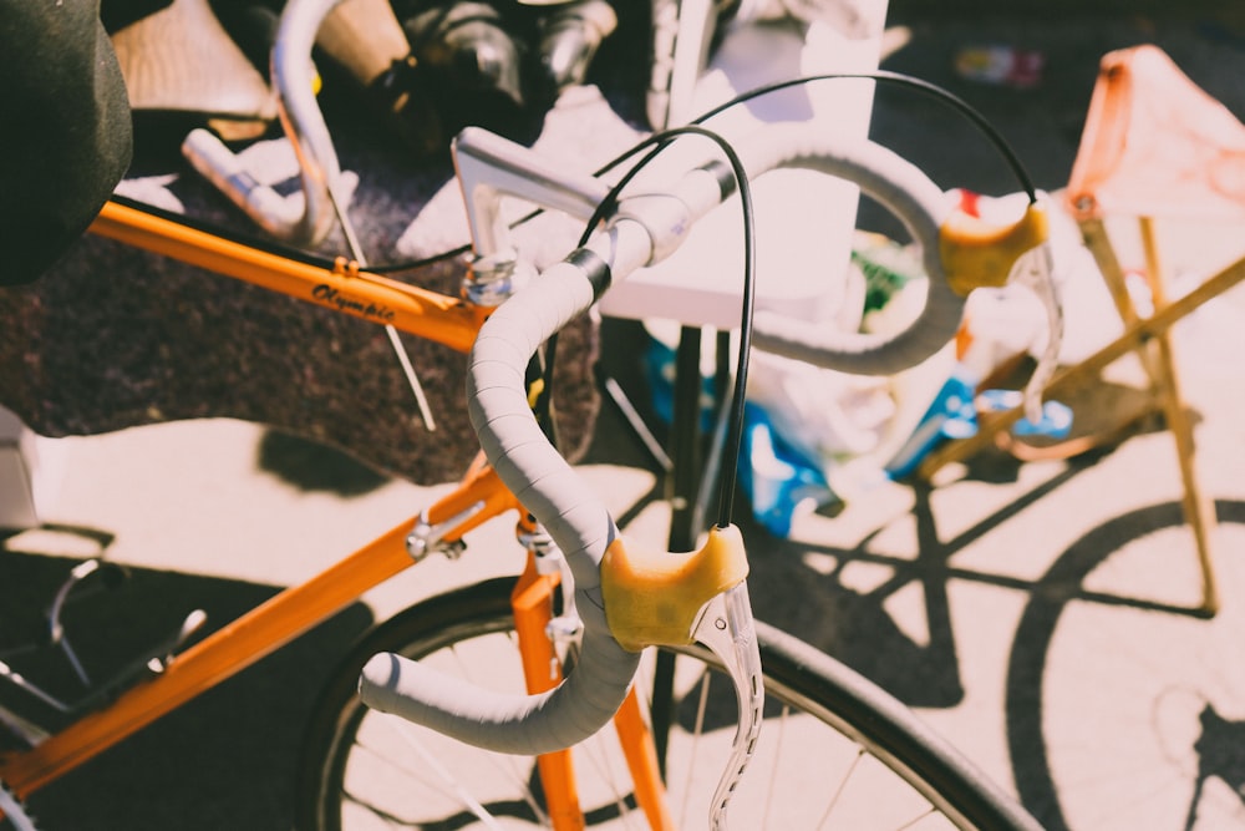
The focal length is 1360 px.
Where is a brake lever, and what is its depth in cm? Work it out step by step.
Position in the image: (1048, 295)
Endpoints: (1040, 244), (1040, 420)
Size in the image = 420 - 244 = 176 px
True size ~ 11.6 cm
Depth = focal length * true size / size in the image = 1360 * 11.6 / 176 = 89.6 cm
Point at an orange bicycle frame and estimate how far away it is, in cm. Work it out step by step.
Position in the image: (299, 275)
Endpoints: (97, 219), (478, 328)
Size in the image = sqrt((478 - 97)**2 + (328 - 219)**2) = 396 px
True size ~ 29.5 cm
Depth = focal length * true size / size in the image = 1360 * 29.5 / 396 = 101.3 cm
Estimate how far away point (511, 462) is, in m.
0.68
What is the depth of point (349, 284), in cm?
99.7
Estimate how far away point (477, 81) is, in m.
1.24
